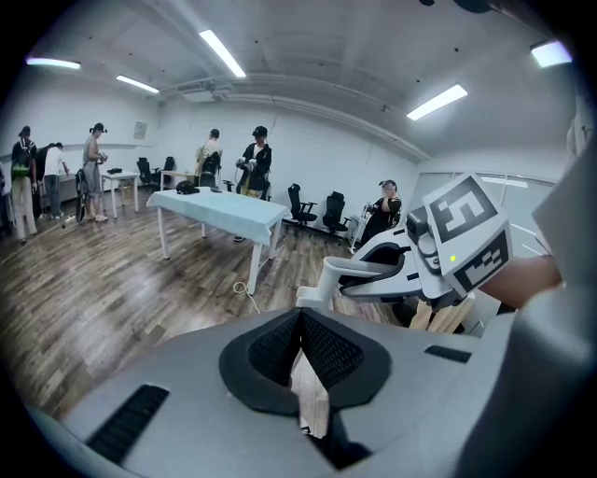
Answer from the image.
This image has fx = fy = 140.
| 3D dist the point at (x=368, y=151) to the point at (x=280, y=121) | 2.31 m |
| range delta the point at (x=219, y=130) minus the point at (x=185, y=323) | 2.13 m |
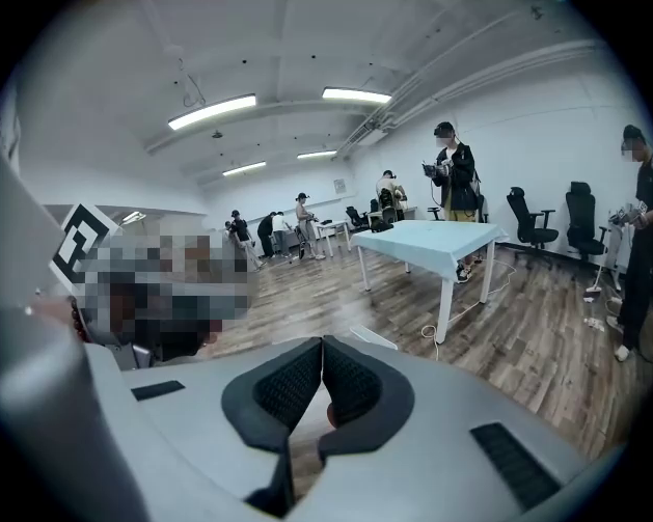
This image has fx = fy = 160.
| 3D dist the point at (x=413, y=216) to the point at (x=248, y=133) | 4.56 m |
| range delta the point at (x=246, y=141) minus the point at (x=404, y=326) | 1.83 m |
